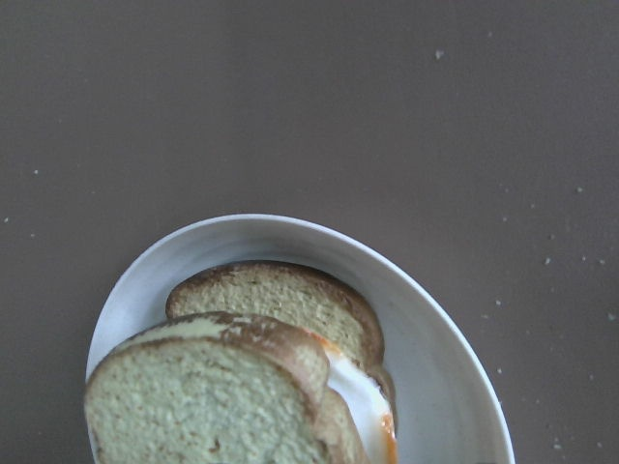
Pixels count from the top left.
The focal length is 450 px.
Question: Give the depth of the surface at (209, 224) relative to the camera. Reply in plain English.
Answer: 19.2 centimeters or so.

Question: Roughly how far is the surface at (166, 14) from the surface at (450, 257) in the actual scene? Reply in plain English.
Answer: Best guess: 17.9 centimeters.

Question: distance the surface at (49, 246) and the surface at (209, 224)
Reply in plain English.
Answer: ~13.6 centimeters

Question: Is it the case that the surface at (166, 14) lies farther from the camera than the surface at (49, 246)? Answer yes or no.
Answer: no

